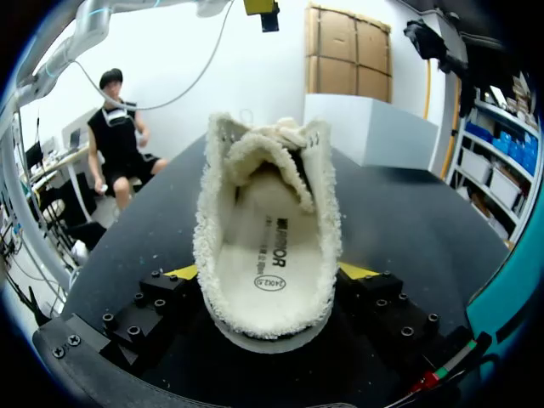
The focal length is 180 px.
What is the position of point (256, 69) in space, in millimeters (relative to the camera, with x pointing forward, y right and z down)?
(1153, -129, -1054)

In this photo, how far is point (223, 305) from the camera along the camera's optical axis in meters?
0.063

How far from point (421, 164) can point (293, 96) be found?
1.223 m

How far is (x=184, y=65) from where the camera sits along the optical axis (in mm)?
1046

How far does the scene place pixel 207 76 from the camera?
1.140m

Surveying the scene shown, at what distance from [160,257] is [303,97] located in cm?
152.8

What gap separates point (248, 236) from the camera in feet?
0.372

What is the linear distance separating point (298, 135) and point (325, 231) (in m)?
0.109

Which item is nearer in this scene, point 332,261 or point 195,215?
point 332,261

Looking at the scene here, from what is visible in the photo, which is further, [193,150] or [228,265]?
[193,150]

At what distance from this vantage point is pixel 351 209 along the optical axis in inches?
7.96

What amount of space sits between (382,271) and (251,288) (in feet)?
0.369

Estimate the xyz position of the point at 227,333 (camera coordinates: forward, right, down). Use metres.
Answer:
(0.065, -0.021, 0.061)

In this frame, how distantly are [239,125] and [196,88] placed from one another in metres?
1.494

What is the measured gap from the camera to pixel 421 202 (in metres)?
0.221

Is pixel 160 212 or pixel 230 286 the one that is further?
pixel 160 212

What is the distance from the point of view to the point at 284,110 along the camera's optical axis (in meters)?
1.355

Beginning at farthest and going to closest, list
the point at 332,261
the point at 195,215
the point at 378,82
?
1. the point at 378,82
2. the point at 195,215
3. the point at 332,261

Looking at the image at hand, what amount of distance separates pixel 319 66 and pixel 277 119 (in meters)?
0.578

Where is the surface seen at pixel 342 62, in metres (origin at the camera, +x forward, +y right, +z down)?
(1.048, 0.569, -1.121)

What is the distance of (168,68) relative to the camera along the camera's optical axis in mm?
1032

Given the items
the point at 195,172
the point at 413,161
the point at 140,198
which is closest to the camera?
the point at 140,198

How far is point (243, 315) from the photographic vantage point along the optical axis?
0.214 feet
